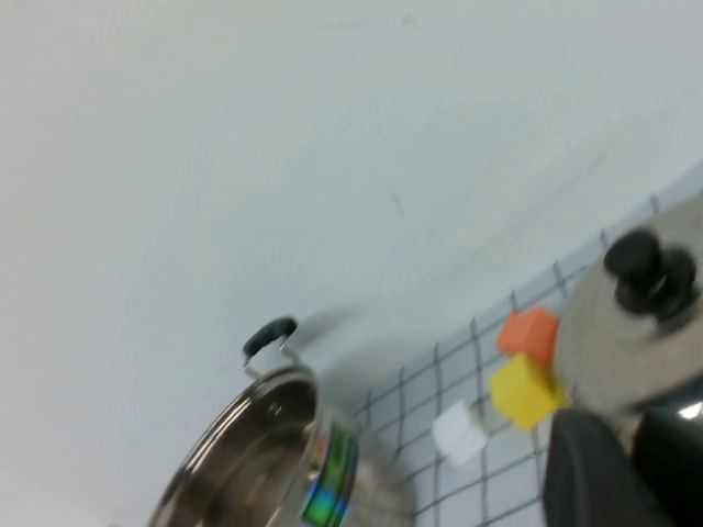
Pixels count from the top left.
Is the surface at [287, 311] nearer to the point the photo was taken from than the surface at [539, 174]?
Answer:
no
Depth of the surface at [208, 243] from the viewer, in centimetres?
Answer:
around 64.2 centimeters
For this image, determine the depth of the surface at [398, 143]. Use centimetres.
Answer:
around 56.8 centimeters
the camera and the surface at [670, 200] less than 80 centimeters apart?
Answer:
yes
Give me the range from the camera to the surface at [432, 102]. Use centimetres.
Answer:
around 54.4 centimeters
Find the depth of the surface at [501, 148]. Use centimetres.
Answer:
around 56.3 centimeters
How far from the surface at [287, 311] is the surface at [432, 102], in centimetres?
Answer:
around 26.1 centimeters
